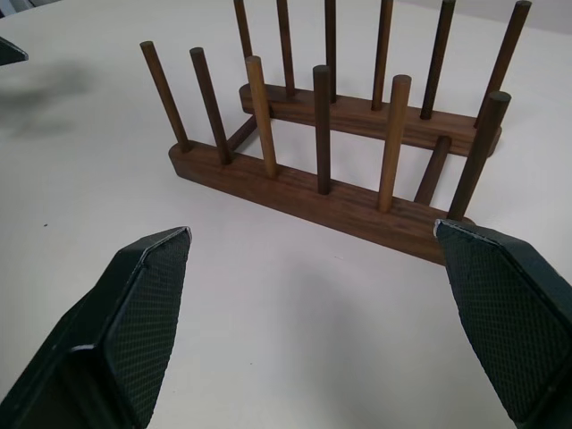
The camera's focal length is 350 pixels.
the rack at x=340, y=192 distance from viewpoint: 21.3 cm.
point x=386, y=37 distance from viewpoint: 23.6 cm.
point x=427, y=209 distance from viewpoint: 19.6 cm.
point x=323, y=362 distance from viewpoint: 16.4 cm.
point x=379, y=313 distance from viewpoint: 17.4 cm.
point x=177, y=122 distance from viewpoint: 24.2 cm.
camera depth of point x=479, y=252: 8.0 cm.
